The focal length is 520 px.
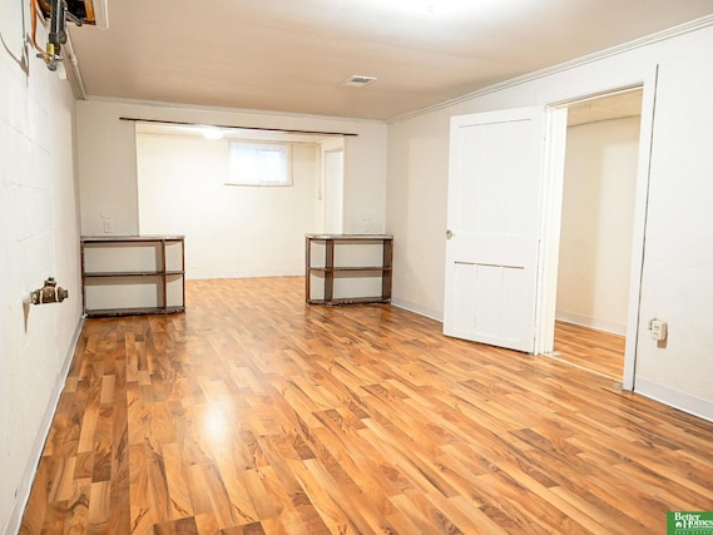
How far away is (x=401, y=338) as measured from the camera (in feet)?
16.0

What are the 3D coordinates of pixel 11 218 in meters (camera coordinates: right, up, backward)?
(-1.32, 0.19, -2.00)

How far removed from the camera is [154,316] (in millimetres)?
5662

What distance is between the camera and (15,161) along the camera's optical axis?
2118mm

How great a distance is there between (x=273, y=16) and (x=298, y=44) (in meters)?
0.52

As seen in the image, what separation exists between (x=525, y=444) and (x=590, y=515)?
0.63m

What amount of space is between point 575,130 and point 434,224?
6.06 ft

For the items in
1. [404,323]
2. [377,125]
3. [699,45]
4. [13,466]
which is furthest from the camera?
[377,125]

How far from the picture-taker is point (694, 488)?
7.40ft

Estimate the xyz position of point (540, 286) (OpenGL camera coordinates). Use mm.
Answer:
(1540, -157, -4365)

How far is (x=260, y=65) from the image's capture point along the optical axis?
423 centimetres

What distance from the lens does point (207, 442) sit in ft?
8.59

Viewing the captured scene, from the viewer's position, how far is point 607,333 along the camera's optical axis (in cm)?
527

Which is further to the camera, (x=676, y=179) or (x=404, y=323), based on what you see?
(x=404, y=323)

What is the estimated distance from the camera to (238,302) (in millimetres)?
6576

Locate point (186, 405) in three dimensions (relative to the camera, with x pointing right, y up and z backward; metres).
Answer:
(-1.01, -0.82, -3.11)

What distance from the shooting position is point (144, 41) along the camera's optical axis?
12.1 feet

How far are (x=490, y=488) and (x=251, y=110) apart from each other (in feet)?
16.7

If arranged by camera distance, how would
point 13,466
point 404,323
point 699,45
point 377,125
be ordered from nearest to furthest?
point 13,466, point 699,45, point 404,323, point 377,125

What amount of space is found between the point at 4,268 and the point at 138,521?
1046mm

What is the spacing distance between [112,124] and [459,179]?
374 centimetres

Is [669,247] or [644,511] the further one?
[669,247]

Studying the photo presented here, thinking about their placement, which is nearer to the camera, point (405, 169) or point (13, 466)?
point (13, 466)
